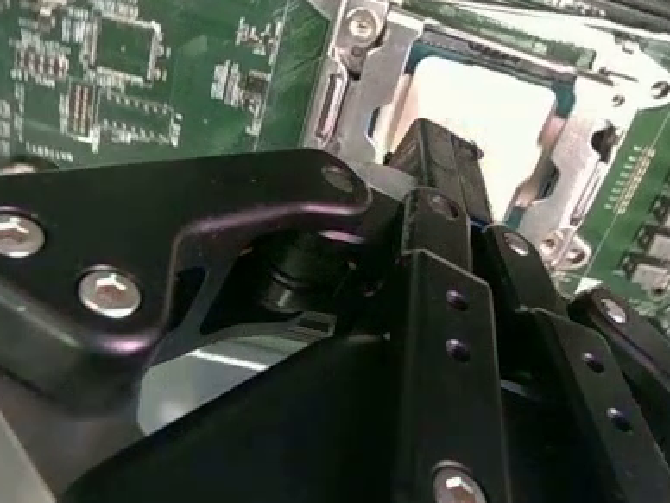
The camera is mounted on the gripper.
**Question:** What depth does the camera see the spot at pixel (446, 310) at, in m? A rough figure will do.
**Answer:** Roughly 0.09 m from the viewpoint.

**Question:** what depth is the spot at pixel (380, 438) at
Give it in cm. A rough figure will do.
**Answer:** About 7 cm.

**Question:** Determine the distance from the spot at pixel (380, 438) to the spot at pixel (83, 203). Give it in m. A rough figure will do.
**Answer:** About 0.04 m.

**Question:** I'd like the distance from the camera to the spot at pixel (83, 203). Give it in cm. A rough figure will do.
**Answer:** Approximately 8 cm.

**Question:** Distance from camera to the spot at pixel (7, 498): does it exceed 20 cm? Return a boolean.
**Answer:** false

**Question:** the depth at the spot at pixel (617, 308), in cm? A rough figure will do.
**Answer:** Somewhere near 12 cm.

